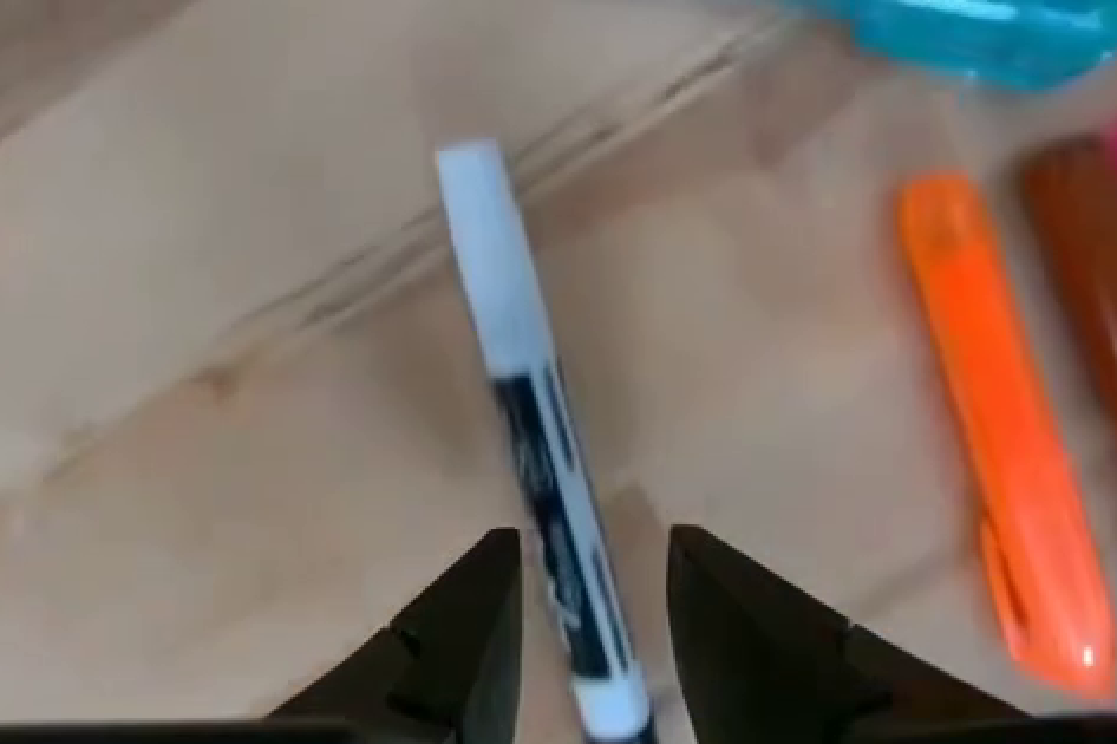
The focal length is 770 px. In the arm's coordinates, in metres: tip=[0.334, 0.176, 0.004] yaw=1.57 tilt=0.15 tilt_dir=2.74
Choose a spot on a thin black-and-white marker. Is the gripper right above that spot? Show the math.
Thin black-and-white marker: pixel (534, 475)
Where the gripper would land: (591, 551)
Gap right in the picture ≈ -0.008 m
Gap up in the picture ≈ 0.012 m
Picture right, in the arm's axes = (cos(yaw), sin(yaw)) = (cos(1.57), sin(1.57)) = (0.001, 1.000)
Picture up, in the arm's axes = (-sin(yaw), cos(yaw)) = (-1.000, 0.001)
Move = gap right × picture right + gap up × picture up = -0.008 × (0.001, 1.000) + 0.012 × (-1.000, 0.001) = (-0.012, -0.008) m
Goal = tip + move = (0.334, 0.176) + (-0.012, -0.008) = (0.322, 0.168) m
Length of the move = √((-0.012)² + (-0.008)²) = 0.014 m
Lined up (within 0.02 m)? 0.014 < 0.02, so yes
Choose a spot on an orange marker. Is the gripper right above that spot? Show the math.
Orange marker: pixel (1004, 449)
Where the gripper would land: (591, 551)
Gap right in the picture ≈ 0.060 m
Gap up in the picture ≈ 0.015 m
Picture right, in the arm's axes = (cos(yaw), sin(yaw)) = (cos(1.57), sin(1.57)) = (0.001, 1.000)
Picture up, in the arm's axes = (-sin(yaw), cos(yaw)) = (-1.000, 0.001)
Move = gap right × picture right + gap up × picture up = 0.060 × (0.001, 1.000) + 0.015 × (-1.000, 0.001) = (-0.015, 0.060) m
Goal = tip + move = (0.334, 0.176) + (-0.015, 0.060) = (0.319, 0.236) m
Length of the move = √((-0.015)² + 0.060²) = 0.062 m
Lined up (within 0.02 m)? 0.062 ≥ 0.02, so no
